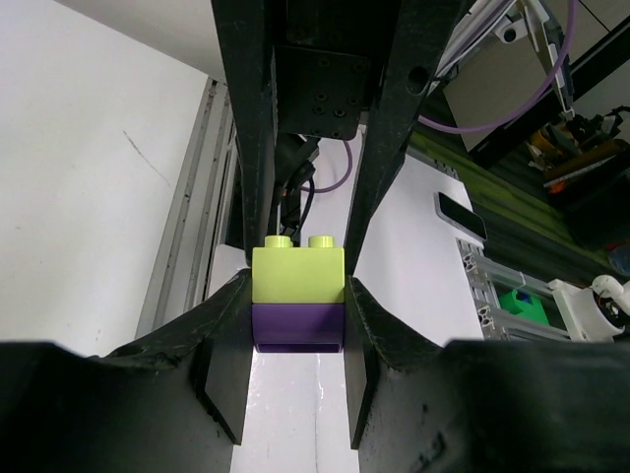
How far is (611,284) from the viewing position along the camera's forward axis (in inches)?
32.98

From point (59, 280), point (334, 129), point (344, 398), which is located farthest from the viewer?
point (344, 398)

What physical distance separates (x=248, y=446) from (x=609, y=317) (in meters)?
0.821

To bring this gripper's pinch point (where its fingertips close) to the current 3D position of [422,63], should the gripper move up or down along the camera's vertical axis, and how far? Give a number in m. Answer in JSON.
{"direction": "up", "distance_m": 0.077}

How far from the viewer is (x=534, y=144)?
13.628 feet

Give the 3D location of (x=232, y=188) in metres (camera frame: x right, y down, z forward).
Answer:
(-0.120, -0.075, 0.564)

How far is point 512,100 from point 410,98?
3417mm

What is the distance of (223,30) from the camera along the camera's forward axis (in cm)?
13.0

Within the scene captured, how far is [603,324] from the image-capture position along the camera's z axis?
2.674 ft

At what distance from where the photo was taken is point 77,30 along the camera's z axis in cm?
57.7

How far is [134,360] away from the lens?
6.5 centimetres

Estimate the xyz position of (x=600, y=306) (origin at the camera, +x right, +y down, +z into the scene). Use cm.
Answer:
(62.3, 14.6, 83.3)

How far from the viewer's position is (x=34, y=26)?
53.8 cm

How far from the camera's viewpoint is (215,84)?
2.285ft

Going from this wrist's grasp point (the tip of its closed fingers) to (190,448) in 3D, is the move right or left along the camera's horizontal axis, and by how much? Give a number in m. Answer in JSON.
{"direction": "left", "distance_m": 0.017}

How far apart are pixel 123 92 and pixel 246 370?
57.0cm

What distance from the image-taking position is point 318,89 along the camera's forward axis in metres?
0.173

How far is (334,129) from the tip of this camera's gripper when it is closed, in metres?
0.085

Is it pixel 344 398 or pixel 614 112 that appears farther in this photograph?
pixel 614 112

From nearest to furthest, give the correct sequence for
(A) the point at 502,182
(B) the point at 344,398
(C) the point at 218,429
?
(C) the point at 218,429 < (B) the point at 344,398 < (A) the point at 502,182

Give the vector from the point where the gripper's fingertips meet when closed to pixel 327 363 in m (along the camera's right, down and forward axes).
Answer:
(0.022, 0.142, 0.348)

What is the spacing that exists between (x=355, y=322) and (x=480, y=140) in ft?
11.672

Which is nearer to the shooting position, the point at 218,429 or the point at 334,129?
the point at 218,429

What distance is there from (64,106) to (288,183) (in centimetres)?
30.8

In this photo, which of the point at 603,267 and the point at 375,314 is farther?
the point at 603,267

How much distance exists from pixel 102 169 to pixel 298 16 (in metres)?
0.417

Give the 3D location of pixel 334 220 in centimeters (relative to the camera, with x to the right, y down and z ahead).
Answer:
(3.2, -3.3, 65.2)
